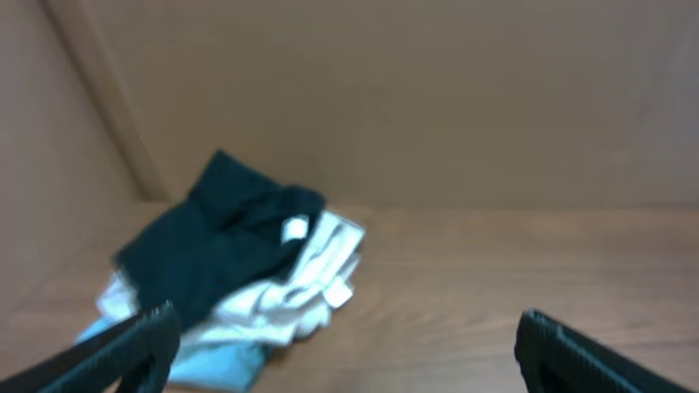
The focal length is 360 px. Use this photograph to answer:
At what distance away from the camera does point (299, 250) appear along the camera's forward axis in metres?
0.453

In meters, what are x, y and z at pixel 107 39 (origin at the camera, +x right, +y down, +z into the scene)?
(-0.370, -0.239, 0.534)

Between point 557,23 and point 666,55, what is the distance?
16.1 cm

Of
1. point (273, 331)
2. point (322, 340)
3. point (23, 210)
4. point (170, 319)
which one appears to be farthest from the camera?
point (23, 210)

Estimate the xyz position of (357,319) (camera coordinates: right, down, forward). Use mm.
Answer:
(9, 157, 457)

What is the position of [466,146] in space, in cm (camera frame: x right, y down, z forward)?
(19.2, -8.4, 58.8)

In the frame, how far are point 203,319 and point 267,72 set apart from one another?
362 millimetres

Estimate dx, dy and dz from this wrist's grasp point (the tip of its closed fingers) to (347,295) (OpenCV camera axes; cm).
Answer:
(-0.3, 9.9, 38.3)

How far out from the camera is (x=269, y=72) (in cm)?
54.1

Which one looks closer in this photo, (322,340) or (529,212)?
(322,340)

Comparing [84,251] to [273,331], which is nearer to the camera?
[273,331]

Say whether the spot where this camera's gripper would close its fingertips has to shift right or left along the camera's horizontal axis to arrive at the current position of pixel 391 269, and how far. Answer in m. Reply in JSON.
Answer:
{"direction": "right", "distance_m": 0.062}

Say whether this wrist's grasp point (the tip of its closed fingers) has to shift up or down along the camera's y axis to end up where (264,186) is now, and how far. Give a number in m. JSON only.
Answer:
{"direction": "up", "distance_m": 0.050}

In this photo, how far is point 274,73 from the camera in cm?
54.1

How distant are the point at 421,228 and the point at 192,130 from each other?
43.1cm

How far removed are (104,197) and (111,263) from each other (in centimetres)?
15.9

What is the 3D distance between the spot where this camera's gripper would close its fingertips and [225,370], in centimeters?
33.4

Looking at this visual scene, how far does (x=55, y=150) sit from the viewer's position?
0.558 meters

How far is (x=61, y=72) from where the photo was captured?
0.566m

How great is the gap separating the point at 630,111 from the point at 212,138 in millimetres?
672

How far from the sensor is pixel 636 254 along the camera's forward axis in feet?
1.718

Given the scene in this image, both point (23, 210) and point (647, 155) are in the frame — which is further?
point (647, 155)

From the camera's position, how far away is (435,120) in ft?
1.851

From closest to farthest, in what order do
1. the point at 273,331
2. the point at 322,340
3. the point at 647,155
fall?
the point at 273,331 → the point at 322,340 → the point at 647,155

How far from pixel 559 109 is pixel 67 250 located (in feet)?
2.699

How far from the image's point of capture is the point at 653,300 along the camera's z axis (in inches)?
17.87

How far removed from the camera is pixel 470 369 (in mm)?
390
